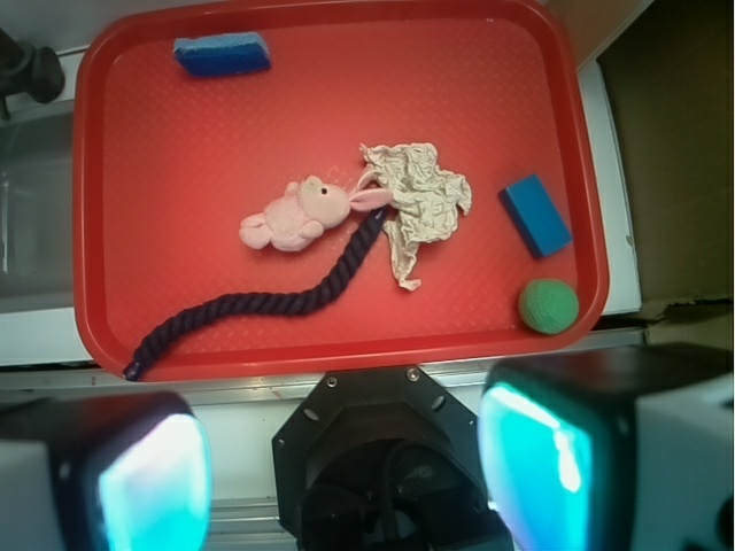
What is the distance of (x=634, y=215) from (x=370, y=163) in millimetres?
229

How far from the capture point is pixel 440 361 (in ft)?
0.933

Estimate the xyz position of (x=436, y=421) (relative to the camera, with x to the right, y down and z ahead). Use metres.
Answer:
(0.064, 0.102, 0.272)

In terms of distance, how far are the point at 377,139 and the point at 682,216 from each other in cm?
23.9

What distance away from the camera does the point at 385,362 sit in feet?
0.923

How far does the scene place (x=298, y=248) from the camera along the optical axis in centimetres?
27.2

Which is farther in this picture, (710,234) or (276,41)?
(276,41)

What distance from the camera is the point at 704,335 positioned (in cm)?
25.8

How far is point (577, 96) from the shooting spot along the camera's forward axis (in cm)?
30.0

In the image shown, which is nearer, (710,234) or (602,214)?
(710,234)

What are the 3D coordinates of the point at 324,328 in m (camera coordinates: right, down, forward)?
(-0.019, 0.037, 0.291)

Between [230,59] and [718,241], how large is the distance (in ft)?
1.248

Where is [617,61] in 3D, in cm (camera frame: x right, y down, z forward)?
(22.8, -18.7, 29.7)

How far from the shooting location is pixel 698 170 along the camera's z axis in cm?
24.2

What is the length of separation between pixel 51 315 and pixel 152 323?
0.293ft

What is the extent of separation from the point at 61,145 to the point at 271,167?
186mm

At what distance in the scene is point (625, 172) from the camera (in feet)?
1.016

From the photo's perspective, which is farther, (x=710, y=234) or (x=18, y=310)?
(x=18, y=310)

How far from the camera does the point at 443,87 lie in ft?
1.012

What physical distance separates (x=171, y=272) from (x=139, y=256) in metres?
0.030

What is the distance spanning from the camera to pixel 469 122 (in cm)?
30.7
